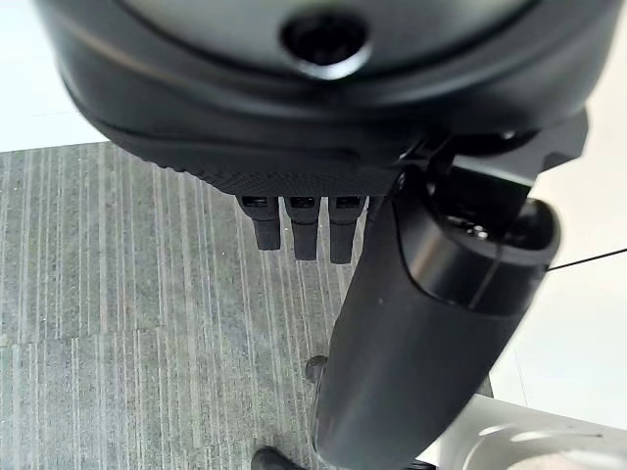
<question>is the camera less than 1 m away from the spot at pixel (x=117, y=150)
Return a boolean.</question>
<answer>True</answer>
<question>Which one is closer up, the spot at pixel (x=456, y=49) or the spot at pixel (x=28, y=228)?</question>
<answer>The spot at pixel (x=456, y=49).</answer>
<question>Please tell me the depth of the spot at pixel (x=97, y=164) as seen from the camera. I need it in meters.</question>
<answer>Around 0.608 m.</answer>
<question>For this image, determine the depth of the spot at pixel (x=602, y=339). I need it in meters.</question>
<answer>Around 0.355 m.</answer>
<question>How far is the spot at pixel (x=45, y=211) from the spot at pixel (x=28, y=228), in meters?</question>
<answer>Around 0.044 m.</answer>
